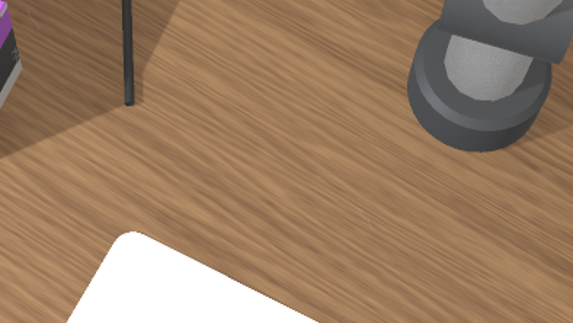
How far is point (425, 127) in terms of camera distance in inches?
30.29

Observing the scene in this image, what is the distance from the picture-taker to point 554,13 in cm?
65.9

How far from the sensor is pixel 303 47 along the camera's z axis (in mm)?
791

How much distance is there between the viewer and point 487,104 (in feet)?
2.444

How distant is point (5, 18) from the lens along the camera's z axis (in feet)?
2.354

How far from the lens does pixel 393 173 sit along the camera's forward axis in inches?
30.09

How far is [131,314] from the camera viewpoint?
72.3 centimetres
